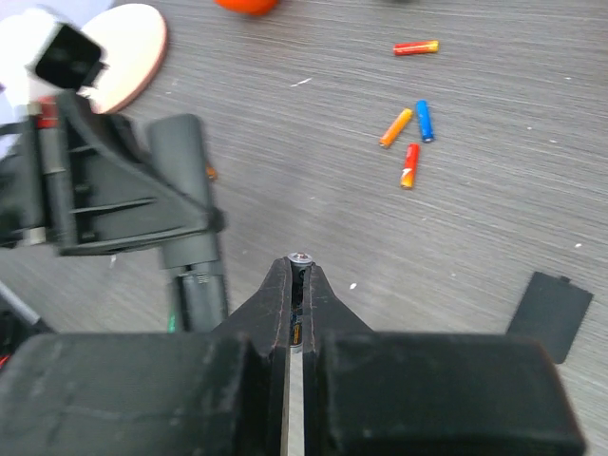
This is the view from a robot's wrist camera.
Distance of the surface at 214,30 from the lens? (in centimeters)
49.8 cm

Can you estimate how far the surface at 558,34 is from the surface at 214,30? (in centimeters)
39.9 cm

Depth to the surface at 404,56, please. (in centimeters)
38.2 cm

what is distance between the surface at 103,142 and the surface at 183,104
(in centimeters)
26.7 cm

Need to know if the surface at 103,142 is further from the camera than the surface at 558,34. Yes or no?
no

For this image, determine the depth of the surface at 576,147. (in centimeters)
29.8 cm

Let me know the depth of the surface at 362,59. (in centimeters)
39.9 cm

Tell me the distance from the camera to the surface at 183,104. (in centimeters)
46.6 cm

